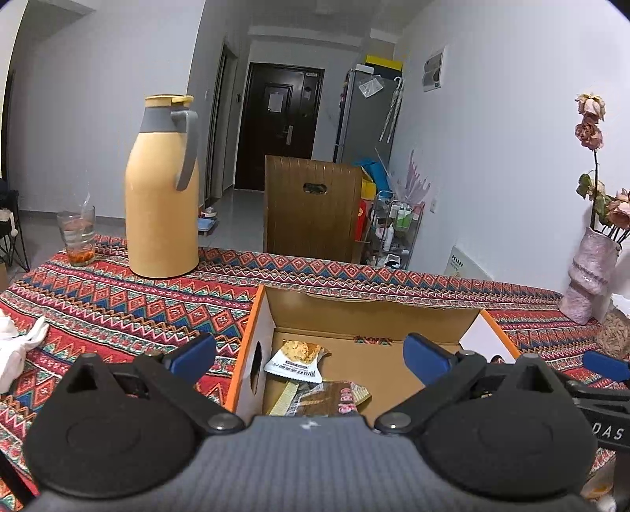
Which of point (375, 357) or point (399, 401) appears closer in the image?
point (399, 401)

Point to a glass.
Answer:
(77,237)

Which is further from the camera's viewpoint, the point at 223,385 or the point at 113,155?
the point at 113,155

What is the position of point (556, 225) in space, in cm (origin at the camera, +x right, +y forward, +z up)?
(88.3, 78.0, 13.4)

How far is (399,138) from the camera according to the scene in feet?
8.66

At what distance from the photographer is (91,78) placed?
1896 mm

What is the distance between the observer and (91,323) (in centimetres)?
32.8

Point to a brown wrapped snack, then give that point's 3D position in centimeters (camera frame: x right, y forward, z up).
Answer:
(330, 397), at (1.9, 25.5, -12.6)

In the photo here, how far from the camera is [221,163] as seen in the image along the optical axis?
375.0cm

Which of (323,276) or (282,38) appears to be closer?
(323,276)

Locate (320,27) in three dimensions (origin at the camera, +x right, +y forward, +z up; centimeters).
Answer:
(14.2, 329.9, 345.5)

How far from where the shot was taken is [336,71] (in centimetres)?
393.1

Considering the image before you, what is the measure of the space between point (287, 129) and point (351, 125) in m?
1.97

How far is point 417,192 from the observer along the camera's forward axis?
2.10 metres

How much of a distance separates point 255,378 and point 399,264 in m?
2.04

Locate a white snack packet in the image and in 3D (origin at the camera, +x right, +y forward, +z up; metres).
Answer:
[297,360], at (-0.015, 0.329, -0.114)

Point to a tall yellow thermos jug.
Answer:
(163, 188)

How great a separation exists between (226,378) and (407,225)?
1.84 metres

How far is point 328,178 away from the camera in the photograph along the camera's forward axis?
1.13m

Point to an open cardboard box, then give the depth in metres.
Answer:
(365, 315), 0.393 metres

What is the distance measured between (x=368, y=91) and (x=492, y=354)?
2.94 metres

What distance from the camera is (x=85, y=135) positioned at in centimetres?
215.2
